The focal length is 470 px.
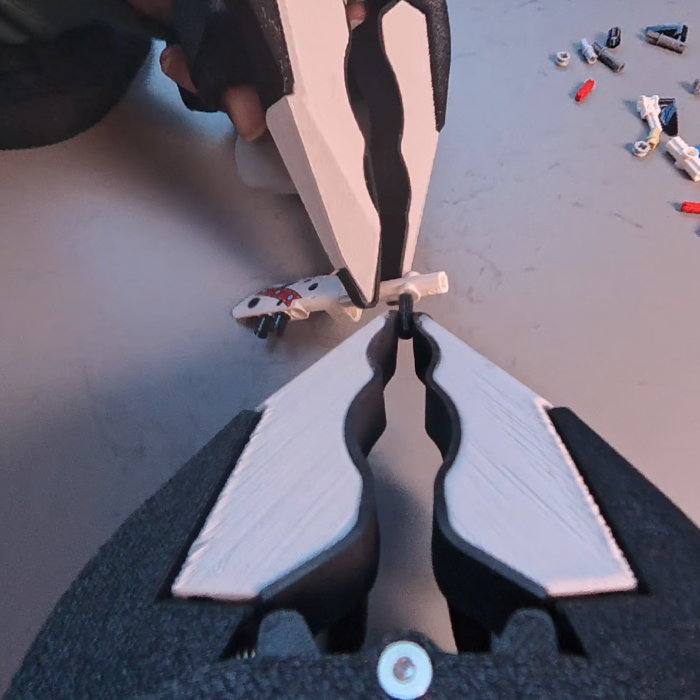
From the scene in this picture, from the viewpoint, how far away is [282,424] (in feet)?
0.31

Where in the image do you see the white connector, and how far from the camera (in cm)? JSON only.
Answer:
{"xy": [426, 284], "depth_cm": 15.9}

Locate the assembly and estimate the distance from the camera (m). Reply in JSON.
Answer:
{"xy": [291, 299], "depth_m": 0.189}

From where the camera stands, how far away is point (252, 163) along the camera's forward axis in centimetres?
18.0

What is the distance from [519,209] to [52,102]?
234 mm

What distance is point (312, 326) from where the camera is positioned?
199 mm

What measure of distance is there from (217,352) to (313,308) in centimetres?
4.3

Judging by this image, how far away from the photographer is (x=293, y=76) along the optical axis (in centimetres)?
13.7

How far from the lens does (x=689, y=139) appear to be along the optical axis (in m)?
0.23

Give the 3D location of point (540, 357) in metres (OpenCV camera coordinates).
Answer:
(0.077, 0.003, 0.180)

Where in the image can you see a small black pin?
[405,312]

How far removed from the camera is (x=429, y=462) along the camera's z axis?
16.7 cm

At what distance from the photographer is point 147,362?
19.9cm

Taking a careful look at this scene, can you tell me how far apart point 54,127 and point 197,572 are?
0.27 metres

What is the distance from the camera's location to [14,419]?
0.636ft

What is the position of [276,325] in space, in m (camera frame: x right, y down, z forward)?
(-0.027, -0.009, 0.193)

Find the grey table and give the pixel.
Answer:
(585,407)
